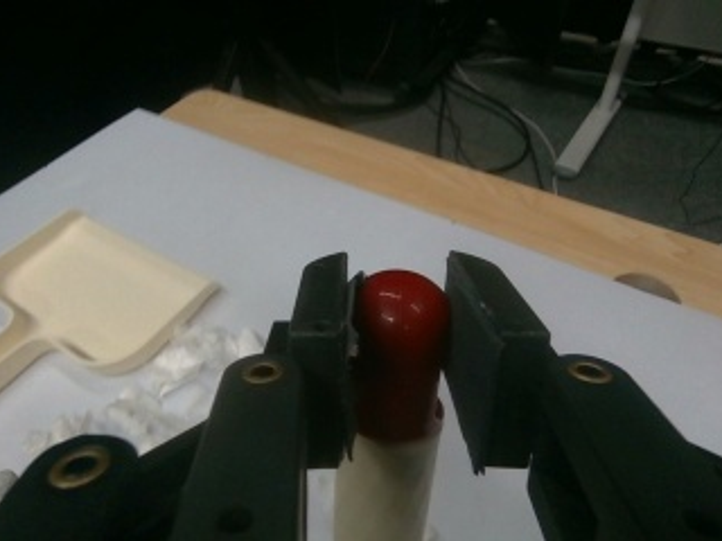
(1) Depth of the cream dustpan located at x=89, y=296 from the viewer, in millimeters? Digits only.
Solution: 371
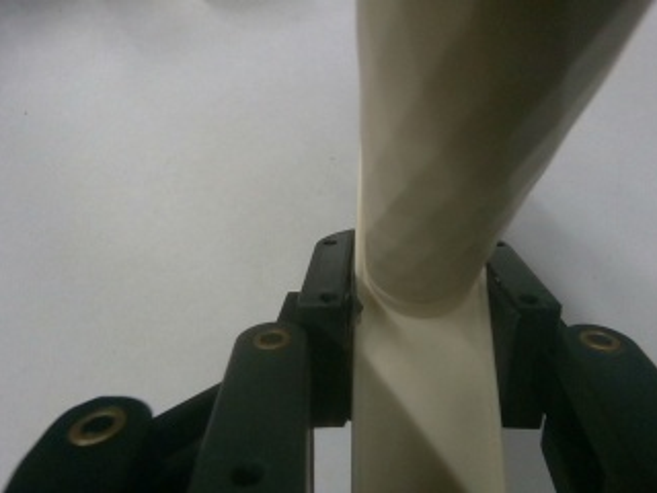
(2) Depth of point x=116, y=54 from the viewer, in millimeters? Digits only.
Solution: 266
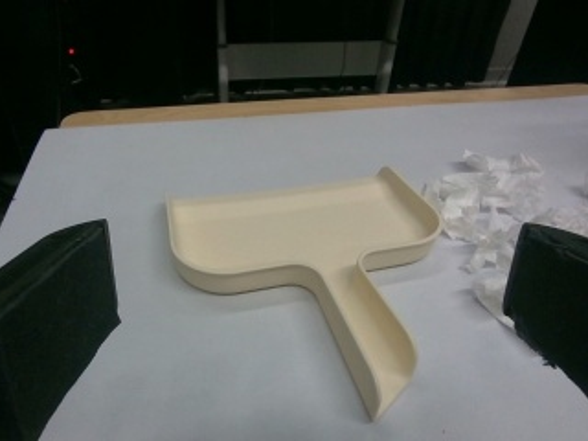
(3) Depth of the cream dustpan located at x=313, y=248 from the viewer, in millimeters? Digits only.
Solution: 257
